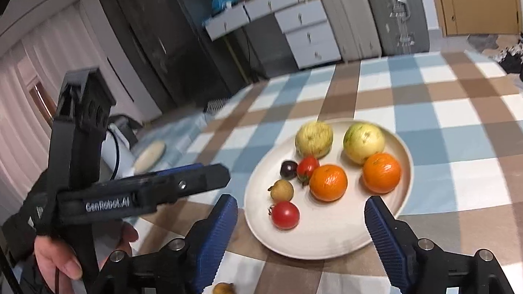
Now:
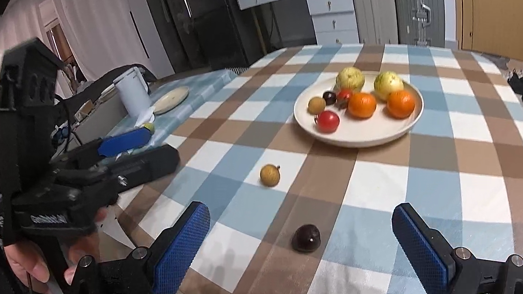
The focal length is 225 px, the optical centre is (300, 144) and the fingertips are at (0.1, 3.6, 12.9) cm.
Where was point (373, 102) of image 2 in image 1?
[342, 179]
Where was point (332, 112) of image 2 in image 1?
[288, 203]
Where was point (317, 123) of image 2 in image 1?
[271, 219]
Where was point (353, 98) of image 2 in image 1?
[314, 178]
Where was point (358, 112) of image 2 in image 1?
[323, 197]
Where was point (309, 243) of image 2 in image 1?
out of view
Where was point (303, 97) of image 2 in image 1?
[258, 174]
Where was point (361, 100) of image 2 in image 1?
[325, 183]
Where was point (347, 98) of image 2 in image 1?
[309, 173]
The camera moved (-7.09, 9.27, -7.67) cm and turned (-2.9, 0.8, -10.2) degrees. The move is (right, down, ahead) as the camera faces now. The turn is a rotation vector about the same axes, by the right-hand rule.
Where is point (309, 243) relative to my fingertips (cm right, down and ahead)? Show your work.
Same point in image 1: out of view, so can't triangulate
Estimated depth ≈ 18.6 cm
Right of the camera ≈ 0.7 cm
Down from the camera ≈ 8.8 cm
From the fingertips = (right, down, depth) - fingertips = (0.7, 8.8, 18.6) - (0.1, 3.6, 12.9) = (0.6, 5.2, 5.7) cm
Between the fingers? no
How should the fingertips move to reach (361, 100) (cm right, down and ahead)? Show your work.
Same point in image 1: (325, 183)
Lens distortion: small
Without the rotation = (325, 183) rotated by (2.9, -0.8, 10.2) degrees = (315, 175)
Disparity in y = 175 - 100 = 75 px
Pixels from centre = 175 - 144 = 31 px
Depth = (focal length · move down - pixels from centre · move ahead) / disparity = (225 · 9.27 - 31 · (-7.67)) / 75 = (2085.75 - (-237.77)) / 75 = 2323.52 / 75 = 31.0 cm
Right of the camera ≈ 8.7 cm
Down from the camera ≈ -6.2 cm
From the fingertips = (right, down, depth) - fingertips = (8.7, -6.2, 31.0) - (0.1, 3.6, 12.9) = (8.6, -9.8, 18.1) cm
Between the fingers? no
